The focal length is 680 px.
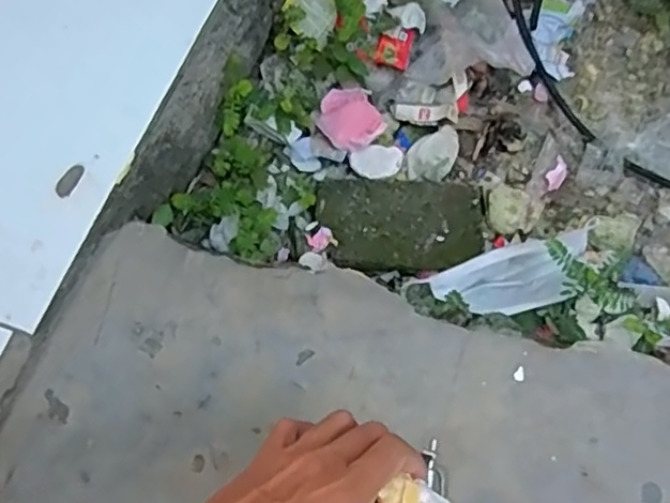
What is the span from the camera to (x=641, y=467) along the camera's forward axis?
0.47 meters

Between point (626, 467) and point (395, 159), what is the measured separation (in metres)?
0.33

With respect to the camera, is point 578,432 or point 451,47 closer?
point 578,432

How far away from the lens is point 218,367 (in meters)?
0.49

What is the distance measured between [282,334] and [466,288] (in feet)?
0.70

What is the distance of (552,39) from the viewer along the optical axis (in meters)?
0.72

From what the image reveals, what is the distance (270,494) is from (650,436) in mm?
291

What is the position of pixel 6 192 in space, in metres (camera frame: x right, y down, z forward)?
(-0.248, -0.045, 0.510)

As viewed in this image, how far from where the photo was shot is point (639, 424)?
482 millimetres

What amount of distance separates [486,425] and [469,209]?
0.22m

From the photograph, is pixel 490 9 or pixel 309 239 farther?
pixel 490 9

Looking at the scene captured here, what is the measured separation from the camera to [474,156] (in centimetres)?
67.3

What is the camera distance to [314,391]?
0.48 metres

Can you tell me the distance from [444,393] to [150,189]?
0.29 meters

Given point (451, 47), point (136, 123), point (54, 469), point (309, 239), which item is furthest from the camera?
point (451, 47)

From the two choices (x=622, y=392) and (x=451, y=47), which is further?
(x=451, y=47)

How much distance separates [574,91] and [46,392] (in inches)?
23.21

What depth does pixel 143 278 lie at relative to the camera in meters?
0.51

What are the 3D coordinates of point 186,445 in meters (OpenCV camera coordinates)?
(-0.104, 0.137, 0.476)

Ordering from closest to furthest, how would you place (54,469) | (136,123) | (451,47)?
(54,469) → (136,123) → (451,47)

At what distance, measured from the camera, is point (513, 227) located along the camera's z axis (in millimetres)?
652

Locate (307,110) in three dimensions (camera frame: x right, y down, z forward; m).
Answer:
(-0.027, -0.140, 0.672)

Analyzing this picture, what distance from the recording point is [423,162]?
0.64m
